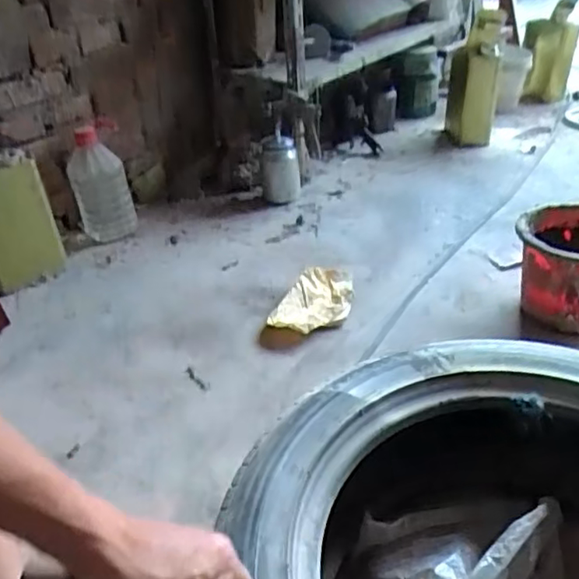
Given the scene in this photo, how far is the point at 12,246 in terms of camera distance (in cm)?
130.5

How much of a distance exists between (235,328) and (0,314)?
1.479ft

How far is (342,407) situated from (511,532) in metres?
0.215

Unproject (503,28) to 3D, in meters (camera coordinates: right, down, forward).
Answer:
(0.553, -0.673, 1.568)

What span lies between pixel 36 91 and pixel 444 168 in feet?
3.235

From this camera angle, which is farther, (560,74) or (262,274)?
(560,74)

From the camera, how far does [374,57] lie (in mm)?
1629

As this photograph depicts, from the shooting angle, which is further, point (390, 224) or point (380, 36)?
point (380, 36)

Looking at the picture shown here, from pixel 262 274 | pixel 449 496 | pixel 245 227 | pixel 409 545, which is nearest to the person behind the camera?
pixel 409 545

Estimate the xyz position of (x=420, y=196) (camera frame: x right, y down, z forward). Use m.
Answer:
(0.318, -0.226, 1.476)

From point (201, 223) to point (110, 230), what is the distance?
215 millimetres

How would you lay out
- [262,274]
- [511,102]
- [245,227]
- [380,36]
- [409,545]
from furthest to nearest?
[511,102]
[380,36]
[245,227]
[262,274]
[409,545]

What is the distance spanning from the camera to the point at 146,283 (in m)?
1.300

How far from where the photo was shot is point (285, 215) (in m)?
1.480

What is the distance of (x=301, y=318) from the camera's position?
1102 mm

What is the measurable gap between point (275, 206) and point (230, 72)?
1.466 feet

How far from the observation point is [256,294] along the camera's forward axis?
120.3 cm

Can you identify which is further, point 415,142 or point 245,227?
point 415,142

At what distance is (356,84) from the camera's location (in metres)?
1.657

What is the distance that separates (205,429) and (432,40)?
146.0cm

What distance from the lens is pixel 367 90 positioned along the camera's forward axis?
1.727 m

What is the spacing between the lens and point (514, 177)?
1502 mm

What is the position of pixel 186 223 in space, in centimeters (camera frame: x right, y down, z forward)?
(-25.6, -16.3, 150.9)
